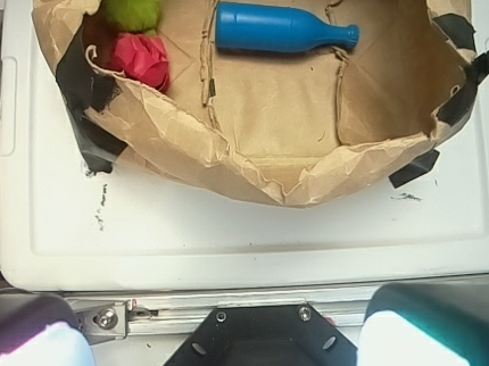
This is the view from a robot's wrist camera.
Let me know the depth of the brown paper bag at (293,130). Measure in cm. Around 29.3 centimetres.
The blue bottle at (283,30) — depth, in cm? Around 27.5 centimetres.
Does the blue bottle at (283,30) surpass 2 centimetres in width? Yes.
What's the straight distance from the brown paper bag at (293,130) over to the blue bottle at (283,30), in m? Around 0.075 metres.
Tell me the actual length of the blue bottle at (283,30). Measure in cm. Around 10.8 centimetres.
